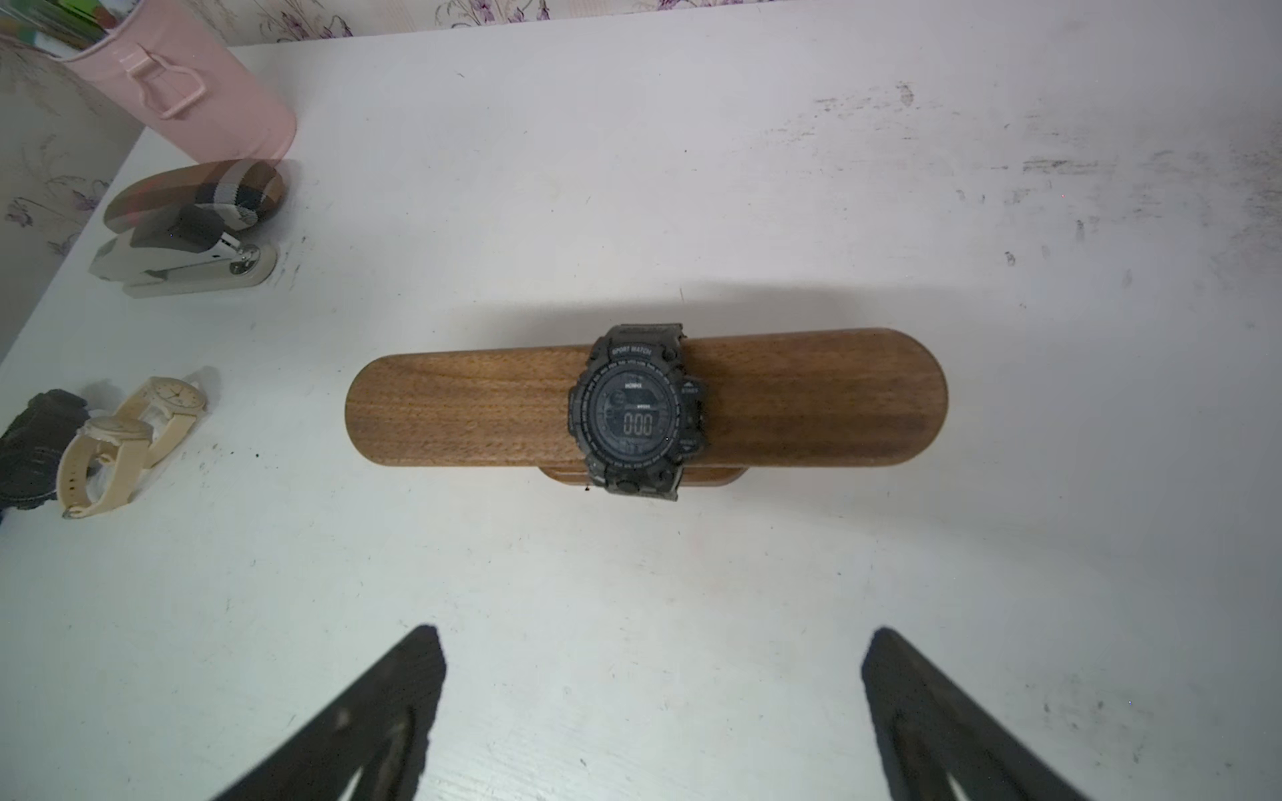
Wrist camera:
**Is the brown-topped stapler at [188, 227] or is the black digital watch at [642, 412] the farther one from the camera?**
The brown-topped stapler.

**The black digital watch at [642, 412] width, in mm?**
51 mm.

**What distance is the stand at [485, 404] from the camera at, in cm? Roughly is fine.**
20 cm.

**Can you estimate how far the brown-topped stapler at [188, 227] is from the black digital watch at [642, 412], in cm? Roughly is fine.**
39 cm.

